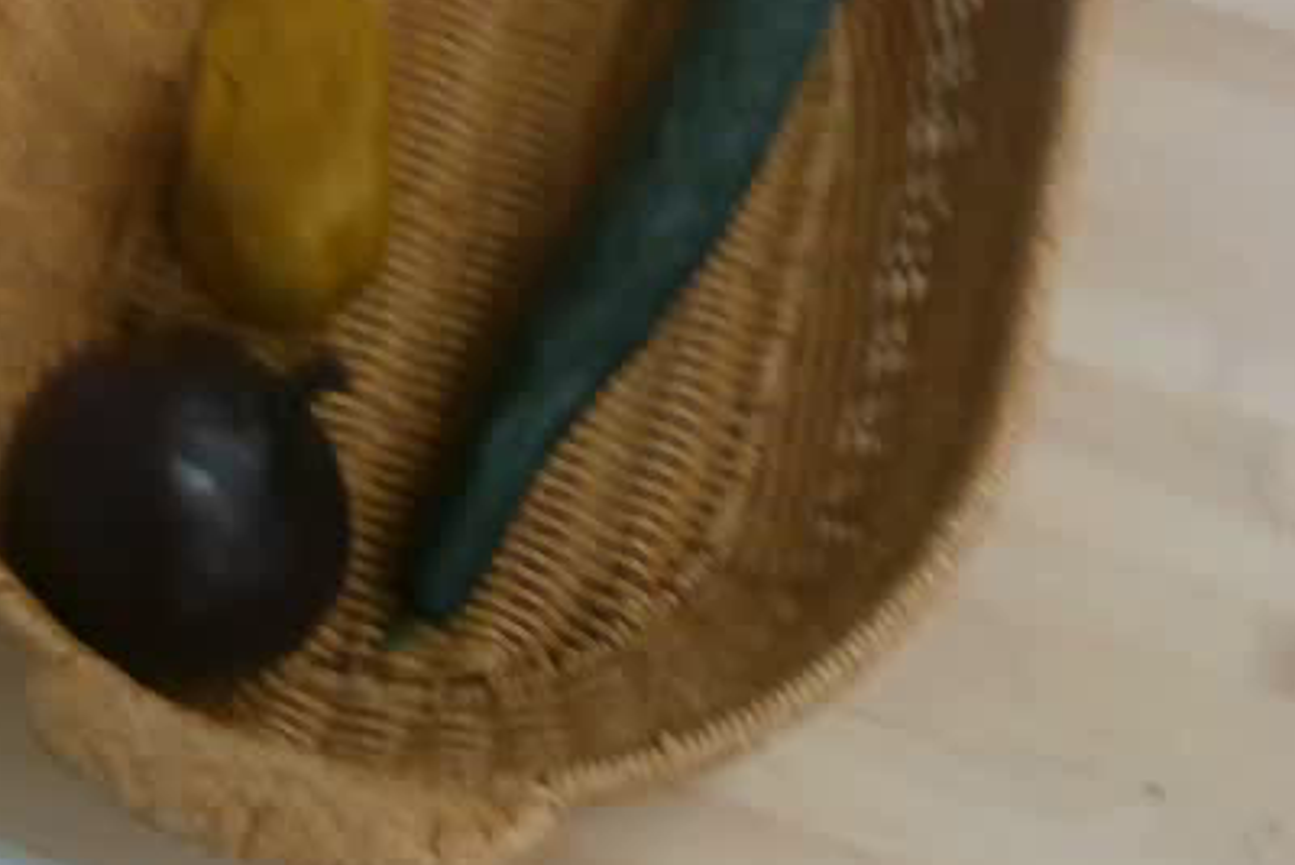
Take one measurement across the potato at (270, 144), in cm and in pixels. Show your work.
Real span ≈ 4.9 cm
Edge pixels: (182, 144), (390, 144)
Apparent span = 390 − 182 = 208 px
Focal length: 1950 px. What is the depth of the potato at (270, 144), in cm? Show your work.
Depth = focal length × real span ÷ apparent span = 1950 × 4.9 ÷ 208 = 45.9 cm
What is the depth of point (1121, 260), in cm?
52.3
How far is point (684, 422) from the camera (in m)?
0.498
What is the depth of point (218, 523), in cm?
41.8
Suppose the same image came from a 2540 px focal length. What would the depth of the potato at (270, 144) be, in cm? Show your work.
Depth = focal length × real span ÷ apparent span = 2540 × 4.9 ÷ 208 = 59.8 cm
